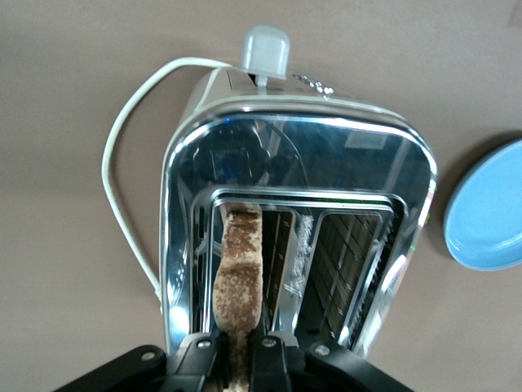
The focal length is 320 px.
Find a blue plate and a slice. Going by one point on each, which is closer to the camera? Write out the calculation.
Blue plate: pixel (490, 221), depth ≈ 42.9 cm
Slice: pixel (239, 273), depth ≈ 14.4 cm
Comparison: 14.4 < 42.9
Closer to the camera: slice
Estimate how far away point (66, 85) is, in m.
0.283
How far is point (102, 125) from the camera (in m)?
0.304
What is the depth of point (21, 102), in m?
0.284
